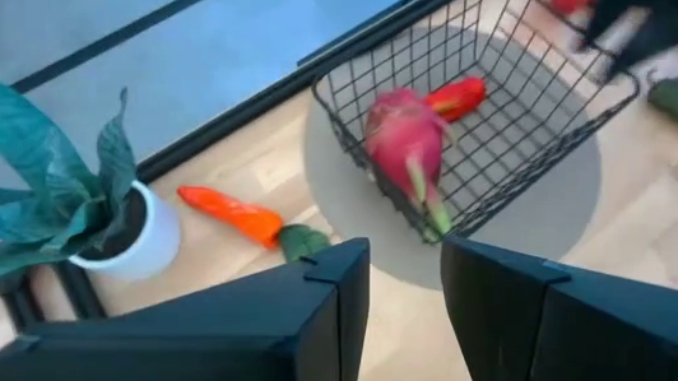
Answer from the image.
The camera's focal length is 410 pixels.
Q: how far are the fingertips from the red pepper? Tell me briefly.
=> Approximately 0.447 m.
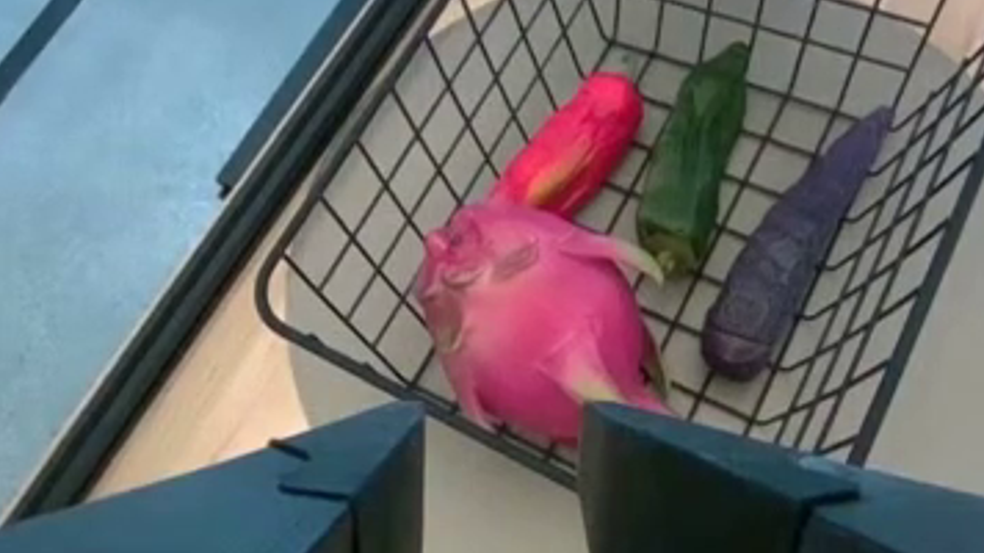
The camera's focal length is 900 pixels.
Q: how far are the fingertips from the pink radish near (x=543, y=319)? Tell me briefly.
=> Approximately 0.247 m.
